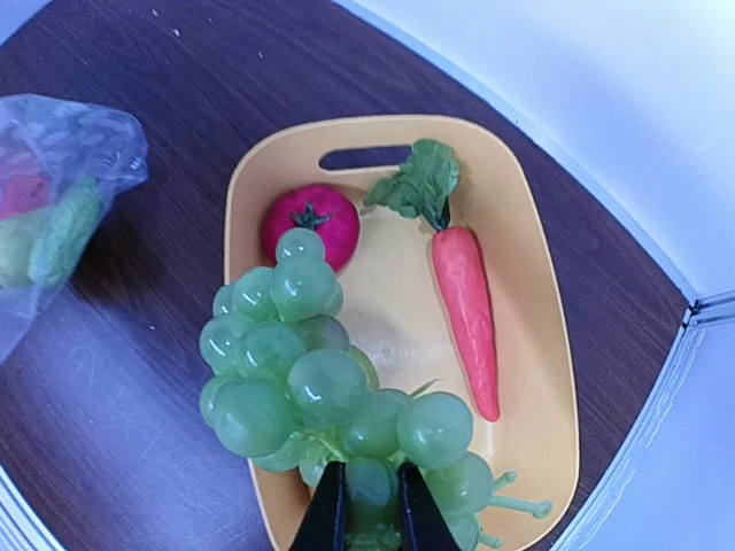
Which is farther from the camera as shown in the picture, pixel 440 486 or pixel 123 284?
pixel 123 284

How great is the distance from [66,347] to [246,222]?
0.826ft

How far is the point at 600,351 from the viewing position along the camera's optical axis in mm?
361

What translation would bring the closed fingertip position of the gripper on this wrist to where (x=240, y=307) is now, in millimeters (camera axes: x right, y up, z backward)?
(-46, 43, -32)

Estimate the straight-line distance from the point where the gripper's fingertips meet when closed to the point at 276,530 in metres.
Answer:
0.154

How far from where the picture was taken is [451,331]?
1.134ft

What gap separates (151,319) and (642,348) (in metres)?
0.520

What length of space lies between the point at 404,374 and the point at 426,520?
271 millimetres

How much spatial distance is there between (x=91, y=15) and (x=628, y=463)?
0.967m

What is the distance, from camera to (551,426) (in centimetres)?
24.8

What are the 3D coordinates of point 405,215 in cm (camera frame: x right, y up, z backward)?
(3.1, 5.5, -36.5)

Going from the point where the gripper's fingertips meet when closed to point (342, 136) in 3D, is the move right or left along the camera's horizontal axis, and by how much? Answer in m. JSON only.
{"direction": "left", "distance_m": 0.023}

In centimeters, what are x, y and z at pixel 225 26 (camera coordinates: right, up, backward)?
(-19.1, 31.9, -41.1)

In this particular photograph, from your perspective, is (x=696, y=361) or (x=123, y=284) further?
(x=696, y=361)

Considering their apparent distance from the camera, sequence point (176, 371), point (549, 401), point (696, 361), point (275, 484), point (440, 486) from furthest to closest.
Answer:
point (696, 361), point (176, 371), point (549, 401), point (275, 484), point (440, 486)

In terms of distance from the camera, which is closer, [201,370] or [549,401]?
[549,401]

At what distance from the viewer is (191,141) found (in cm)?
36.8

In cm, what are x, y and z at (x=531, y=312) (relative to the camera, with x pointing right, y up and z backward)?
(11.8, -3.0, -27.5)

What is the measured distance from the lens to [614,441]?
0.340 metres

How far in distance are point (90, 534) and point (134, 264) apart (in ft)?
0.954

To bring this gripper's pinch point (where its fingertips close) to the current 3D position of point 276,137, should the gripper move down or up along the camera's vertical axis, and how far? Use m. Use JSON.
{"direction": "up", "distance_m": 0.147}

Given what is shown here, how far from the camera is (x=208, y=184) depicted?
1.178 feet

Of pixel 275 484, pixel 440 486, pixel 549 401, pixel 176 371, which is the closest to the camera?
pixel 440 486

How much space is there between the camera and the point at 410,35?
1.446ft

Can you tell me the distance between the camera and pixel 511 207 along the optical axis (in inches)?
11.08

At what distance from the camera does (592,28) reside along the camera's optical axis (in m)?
0.278

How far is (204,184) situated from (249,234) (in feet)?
0.440
